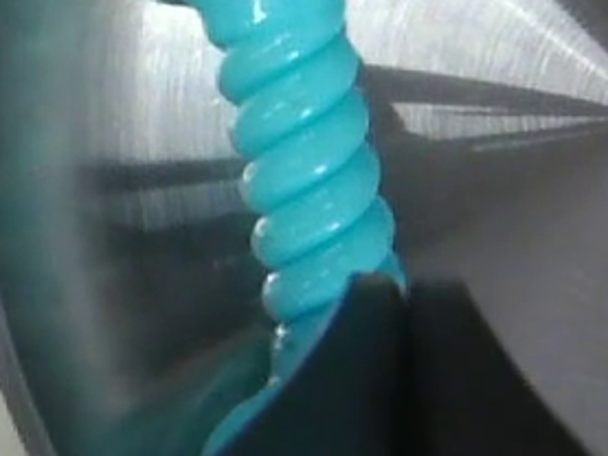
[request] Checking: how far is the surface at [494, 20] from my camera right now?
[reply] The depth is 20.5 cm.
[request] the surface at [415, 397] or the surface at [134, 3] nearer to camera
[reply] The surface at [415, 397].
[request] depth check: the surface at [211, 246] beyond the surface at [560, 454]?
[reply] yes
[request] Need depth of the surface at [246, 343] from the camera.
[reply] That's 20.3 cm.
